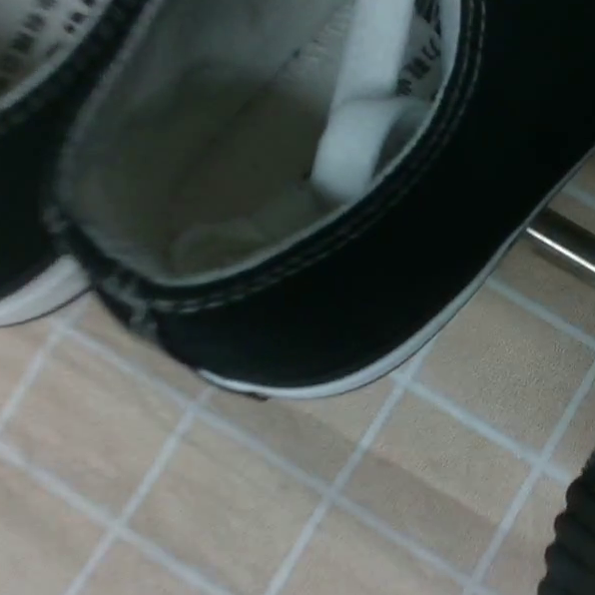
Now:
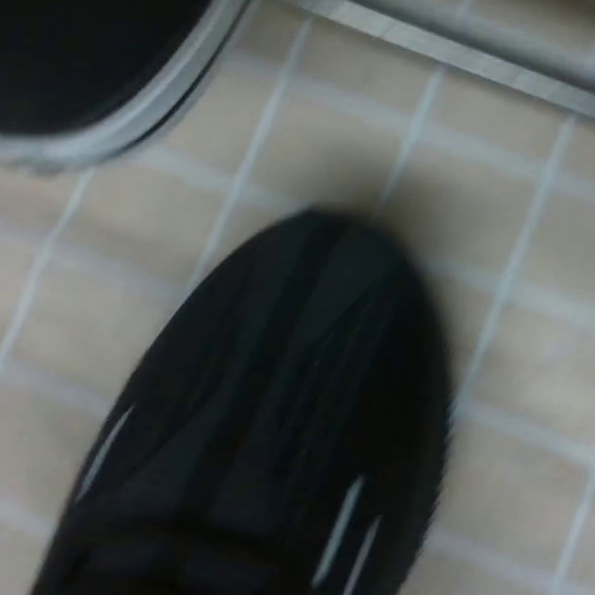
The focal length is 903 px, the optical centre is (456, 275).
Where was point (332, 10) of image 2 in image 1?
hidden
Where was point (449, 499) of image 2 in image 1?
out of view
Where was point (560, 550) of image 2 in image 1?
out of view
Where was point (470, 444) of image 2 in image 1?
out of view
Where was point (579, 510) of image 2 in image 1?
out of view
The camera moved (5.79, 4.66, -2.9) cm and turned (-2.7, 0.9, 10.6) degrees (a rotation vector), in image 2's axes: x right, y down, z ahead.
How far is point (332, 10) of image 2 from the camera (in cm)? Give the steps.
In image 1: hidden, so can't triangulate
Depth by eye ≈ 32.1 cm
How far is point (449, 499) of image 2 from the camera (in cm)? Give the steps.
In image 1: out of view, so can't triangulate
Depth by eye ≈ 28.5 cm
